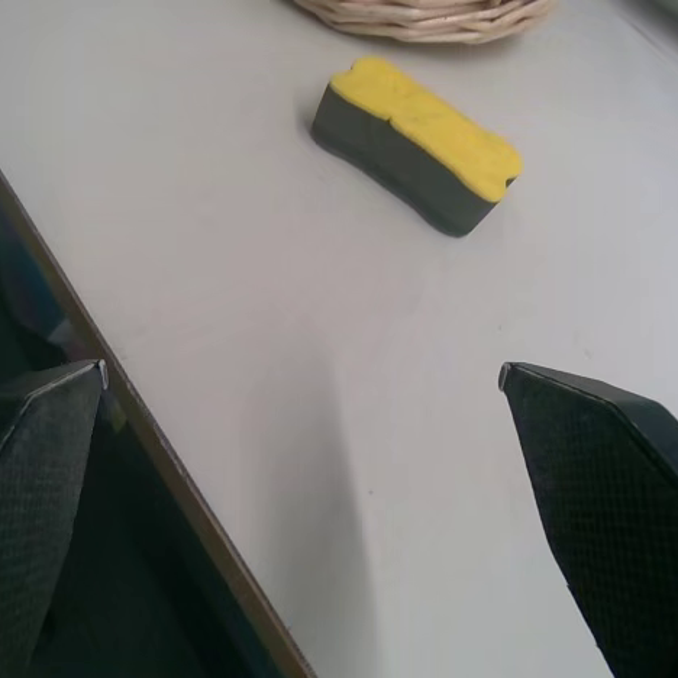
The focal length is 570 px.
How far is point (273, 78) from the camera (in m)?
0.246
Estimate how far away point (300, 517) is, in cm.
14.4
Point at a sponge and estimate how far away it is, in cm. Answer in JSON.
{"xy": [416, 142], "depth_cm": 19.9}
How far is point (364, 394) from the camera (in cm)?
16.9
